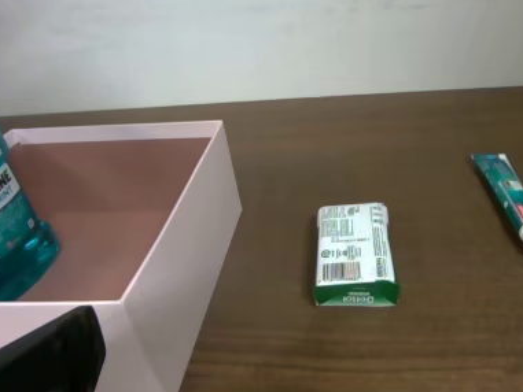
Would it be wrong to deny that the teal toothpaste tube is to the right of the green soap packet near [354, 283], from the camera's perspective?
Yes.
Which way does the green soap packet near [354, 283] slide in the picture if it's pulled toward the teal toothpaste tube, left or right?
Right.
